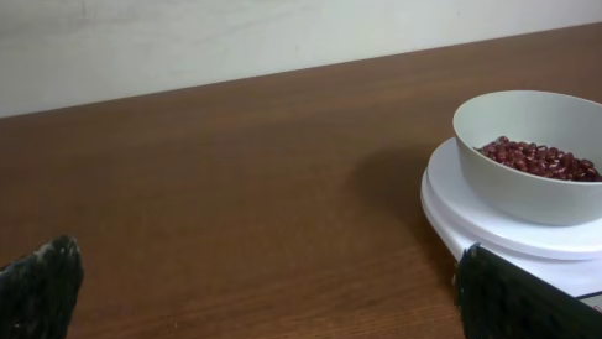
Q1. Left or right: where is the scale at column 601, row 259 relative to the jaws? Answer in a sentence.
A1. In the photo, the scale is found to the right of the gripper.

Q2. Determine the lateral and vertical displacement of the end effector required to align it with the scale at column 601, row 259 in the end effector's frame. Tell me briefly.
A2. It's 0.207 m to the right and 0.116 m down.

